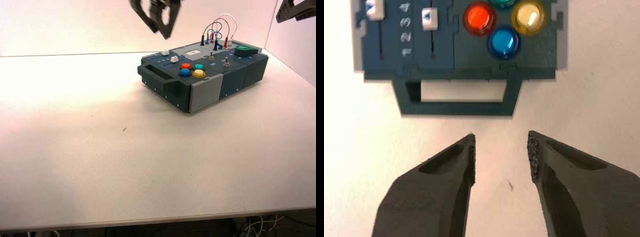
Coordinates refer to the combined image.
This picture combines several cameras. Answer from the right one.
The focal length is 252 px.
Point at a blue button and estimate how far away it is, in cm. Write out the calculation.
Pixel: (503, 42)
Edges: (492, 56), (515, 31)
Size in pixels = sqrt((515 - 492)^2 + (56 - 31)^2) = 34 px
Real size ≈ 3.1 cm
Depth = focal length * real size / size in pixels = 252 * 3.1 / 34 = 23.0 cm
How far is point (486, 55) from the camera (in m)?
0.24
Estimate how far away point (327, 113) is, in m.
0.36
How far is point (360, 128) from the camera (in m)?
0.36
